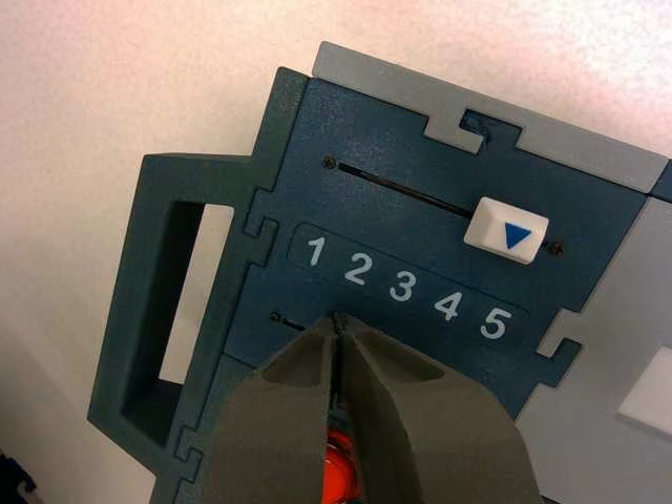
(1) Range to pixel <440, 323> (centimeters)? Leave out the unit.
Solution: 14.3
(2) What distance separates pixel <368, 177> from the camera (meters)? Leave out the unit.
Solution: 0.136
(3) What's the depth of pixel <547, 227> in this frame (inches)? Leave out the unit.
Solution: 5.1
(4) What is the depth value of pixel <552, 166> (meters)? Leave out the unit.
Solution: 0.126
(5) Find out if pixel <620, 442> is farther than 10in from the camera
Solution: no
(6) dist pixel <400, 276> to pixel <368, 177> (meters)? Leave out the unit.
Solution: 0.032
